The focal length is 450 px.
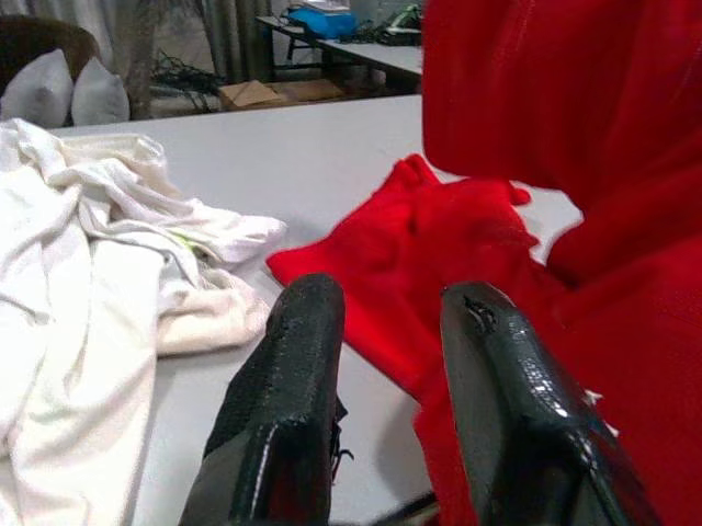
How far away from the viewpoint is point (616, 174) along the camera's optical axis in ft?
0.656

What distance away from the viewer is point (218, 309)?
26.5 centimetres

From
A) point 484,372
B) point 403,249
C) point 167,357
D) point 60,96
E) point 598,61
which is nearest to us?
point 484,372

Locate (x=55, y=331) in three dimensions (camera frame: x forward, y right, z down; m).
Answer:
(0.218, -0.148, 0.032)

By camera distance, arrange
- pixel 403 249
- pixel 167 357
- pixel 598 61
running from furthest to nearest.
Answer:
pixel 403 249 → pixel 167 357 → pixel 598 61

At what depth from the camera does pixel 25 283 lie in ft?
0.785

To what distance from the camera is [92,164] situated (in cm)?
30.6

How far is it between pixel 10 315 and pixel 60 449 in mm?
91

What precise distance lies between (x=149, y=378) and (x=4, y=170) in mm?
203

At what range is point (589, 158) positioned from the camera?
0.693 feet

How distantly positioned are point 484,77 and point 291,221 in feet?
0.786

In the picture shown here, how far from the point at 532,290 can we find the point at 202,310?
0.199 metres

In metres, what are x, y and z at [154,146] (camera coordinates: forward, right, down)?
(0.327, -0.148, -0.090)

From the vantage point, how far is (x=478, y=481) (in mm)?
72

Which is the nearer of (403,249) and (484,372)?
(484,372)

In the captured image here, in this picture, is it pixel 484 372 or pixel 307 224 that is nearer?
pixel 484 372

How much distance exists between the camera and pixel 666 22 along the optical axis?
0.166 meters

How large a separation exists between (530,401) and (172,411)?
0.707 feet

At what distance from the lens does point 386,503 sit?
203 millimetres

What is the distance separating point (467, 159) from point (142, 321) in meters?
0.205

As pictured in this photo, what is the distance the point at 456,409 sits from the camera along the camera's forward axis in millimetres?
86

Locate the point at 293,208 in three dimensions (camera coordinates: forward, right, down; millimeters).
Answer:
(449, -60, -59)
